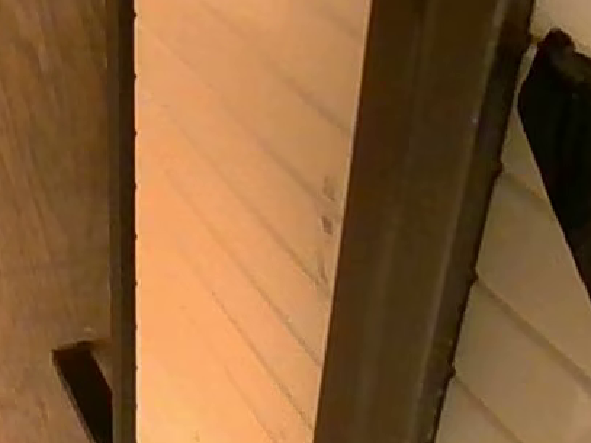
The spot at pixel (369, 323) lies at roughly 6.8 inches from the camera.
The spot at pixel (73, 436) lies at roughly 21.5 inches from the camera.
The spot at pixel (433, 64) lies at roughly 5.5 inches from the camera.
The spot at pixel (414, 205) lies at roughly 6.0 inches from the camera.
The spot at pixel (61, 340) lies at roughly 19.7 inches from the camera.
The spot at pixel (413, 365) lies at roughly 6.6 inches from the camera.
